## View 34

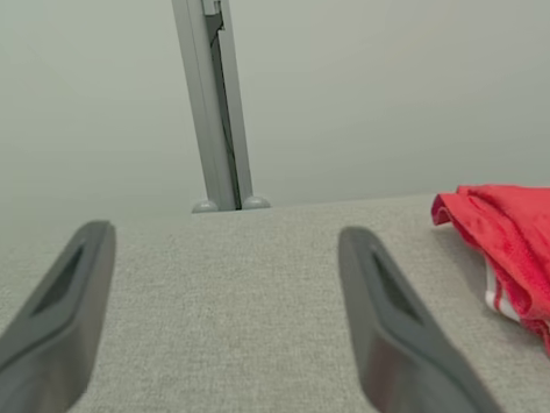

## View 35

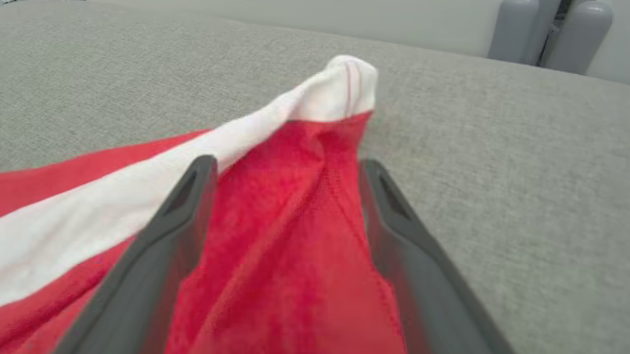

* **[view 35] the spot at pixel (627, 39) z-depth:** 38.7 cm.
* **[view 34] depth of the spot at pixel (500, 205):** 35.2 cm.
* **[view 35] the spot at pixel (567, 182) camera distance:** 17.1 cm.
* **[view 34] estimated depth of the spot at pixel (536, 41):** 67.8 cm.
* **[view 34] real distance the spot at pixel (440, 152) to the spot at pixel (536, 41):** 16.7 cm.
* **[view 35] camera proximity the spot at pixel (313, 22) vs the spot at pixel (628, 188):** The spot at pixel (628, 188).
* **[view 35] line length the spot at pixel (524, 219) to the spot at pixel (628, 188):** 5.1 cm.
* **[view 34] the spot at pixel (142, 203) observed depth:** 79.6 cm.
